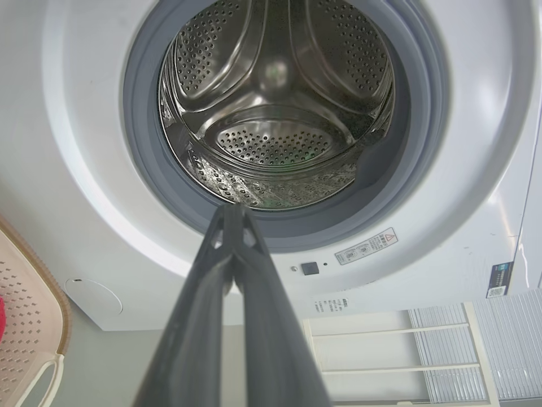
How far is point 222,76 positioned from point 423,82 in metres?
0.477

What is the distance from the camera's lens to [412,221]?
1.226ft

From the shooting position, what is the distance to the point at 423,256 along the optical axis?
1.249 feet

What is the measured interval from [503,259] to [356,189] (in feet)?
0.655

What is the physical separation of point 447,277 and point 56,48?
1.788 ft

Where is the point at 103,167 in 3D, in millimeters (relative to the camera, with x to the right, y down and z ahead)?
(-222, -48, 345)

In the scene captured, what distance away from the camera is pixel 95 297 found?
482mm

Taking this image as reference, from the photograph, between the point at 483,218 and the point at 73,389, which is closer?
the point at 483,218

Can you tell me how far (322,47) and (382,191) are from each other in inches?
15.72

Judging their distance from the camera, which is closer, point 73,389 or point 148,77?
point 148,77

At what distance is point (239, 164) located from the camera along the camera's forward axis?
0.764 meters

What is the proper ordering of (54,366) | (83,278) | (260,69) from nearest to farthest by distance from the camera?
(54,366) → (83,278) → (260,69)

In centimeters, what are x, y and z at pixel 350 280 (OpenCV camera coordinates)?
(11.4, 11.2, 42.5)

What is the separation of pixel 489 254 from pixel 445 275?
0.188ft

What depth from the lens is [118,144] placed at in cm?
32.8

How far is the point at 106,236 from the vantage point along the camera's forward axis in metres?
0.390

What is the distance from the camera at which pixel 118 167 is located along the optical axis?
34.6 cm

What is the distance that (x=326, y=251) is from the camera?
16.23 inches

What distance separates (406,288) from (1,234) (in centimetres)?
54.4

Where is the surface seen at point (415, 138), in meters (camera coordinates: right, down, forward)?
(0.150, -0.069, 0.309)

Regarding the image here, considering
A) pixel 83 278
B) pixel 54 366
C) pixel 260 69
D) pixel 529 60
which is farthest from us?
pixel 260 69

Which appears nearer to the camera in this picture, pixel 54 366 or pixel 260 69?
pixel 54 366

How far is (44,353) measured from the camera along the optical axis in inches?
13.67
